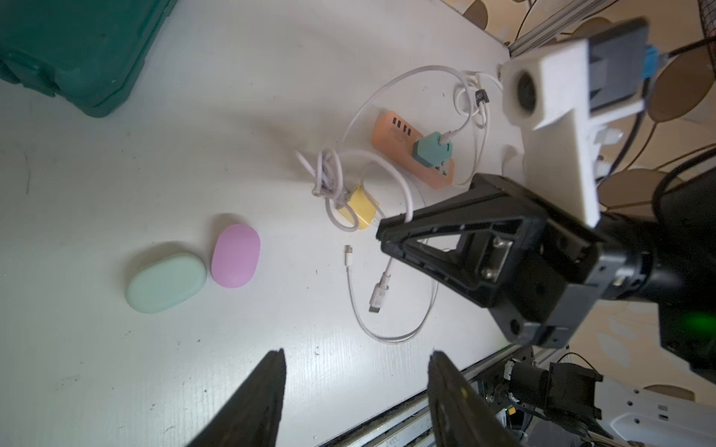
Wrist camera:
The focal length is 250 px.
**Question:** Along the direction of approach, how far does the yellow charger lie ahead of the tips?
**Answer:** 238 millimetres

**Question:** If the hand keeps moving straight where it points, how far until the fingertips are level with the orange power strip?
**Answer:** 323 millimetres

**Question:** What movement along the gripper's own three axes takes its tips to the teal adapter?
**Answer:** Right by 109 millimetres, then up by 13 millimetres, then forward by 305 millimetres

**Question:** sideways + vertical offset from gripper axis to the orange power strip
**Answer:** Right by 51 millimetres, then up by 32 millimetres

